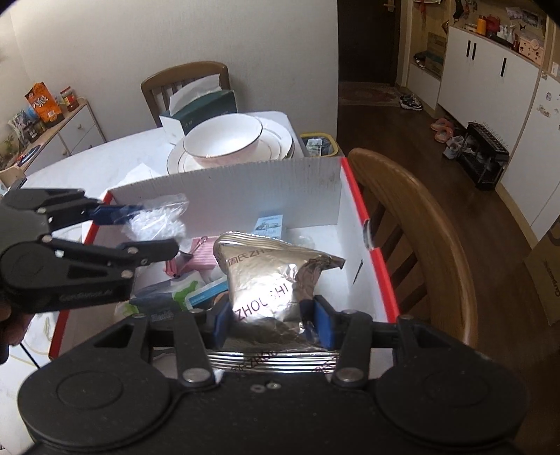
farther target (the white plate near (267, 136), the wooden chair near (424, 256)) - the white plate
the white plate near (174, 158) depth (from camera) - 39.5 centimeters
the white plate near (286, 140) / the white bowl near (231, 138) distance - 8.4 centimeters
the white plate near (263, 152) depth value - 37.7 centimeters
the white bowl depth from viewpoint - 37.7 centimeters
